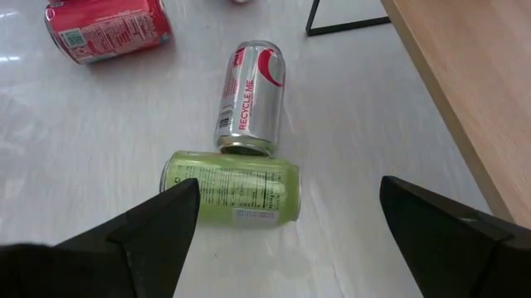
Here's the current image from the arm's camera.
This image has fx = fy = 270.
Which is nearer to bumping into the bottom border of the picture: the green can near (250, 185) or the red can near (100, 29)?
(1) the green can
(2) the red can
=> 1
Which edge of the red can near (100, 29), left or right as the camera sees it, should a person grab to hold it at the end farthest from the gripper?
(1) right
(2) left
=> 2
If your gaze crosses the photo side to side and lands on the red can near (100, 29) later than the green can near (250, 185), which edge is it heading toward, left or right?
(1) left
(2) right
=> 1
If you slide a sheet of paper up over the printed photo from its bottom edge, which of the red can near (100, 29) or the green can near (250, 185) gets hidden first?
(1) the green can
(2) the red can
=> 1
